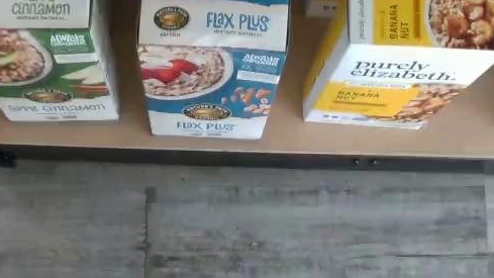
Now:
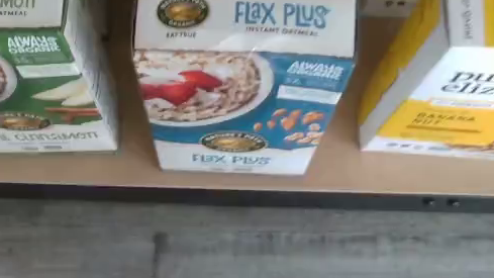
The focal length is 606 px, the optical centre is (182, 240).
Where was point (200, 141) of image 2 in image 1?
[182, 111]
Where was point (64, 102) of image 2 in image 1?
[83, 81]
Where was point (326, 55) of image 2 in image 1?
[267, 49]
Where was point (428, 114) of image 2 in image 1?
[346, 92]
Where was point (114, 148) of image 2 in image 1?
[116, 117]
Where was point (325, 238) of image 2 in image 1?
[278, 191]
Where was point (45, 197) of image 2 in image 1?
[59, 158]
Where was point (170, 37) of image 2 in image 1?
[162, 36]
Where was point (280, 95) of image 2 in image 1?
[238, 77]
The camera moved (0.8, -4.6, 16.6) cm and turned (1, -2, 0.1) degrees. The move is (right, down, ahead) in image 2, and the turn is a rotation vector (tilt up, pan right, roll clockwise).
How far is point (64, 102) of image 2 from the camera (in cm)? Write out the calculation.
Match in image 1: (83, 81)
Lens distortion: small
Without the rotation = (83, 81) rotated by (-1, 2, -0.1) degrees = (105, 93)
Parallax in x = 105 − 64 = 41 px
Pixels from centre = 105 − 182 = -77 px
Depth = (focal length × move right − pixels from centre × move ahead) / parallax = (606 × 0.8 − (-77) × 16.6) / 41 = (484.8 − (-1278.2)) / 41 = 1763 / 41 = 43.0 cm
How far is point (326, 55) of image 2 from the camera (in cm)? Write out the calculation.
Match in image 1: (267, 49)
Lens distortion: small
Without the rotation = (267, 49) rotated by (-1, 2, -0.1) degrees = (288, 59)
Parallax in x = 288 − 326 = -38 px
Pixels from centre = 288 − 182 = 106 px
Depth = (focal length × move right − pixels from centre × move ahead) / parallax = (606 × 0.8 − 106 × 16.6) / (-38) = (484.8 − 1759.6) / (-38) = -1274.8 / (-38) = 33.5 cm
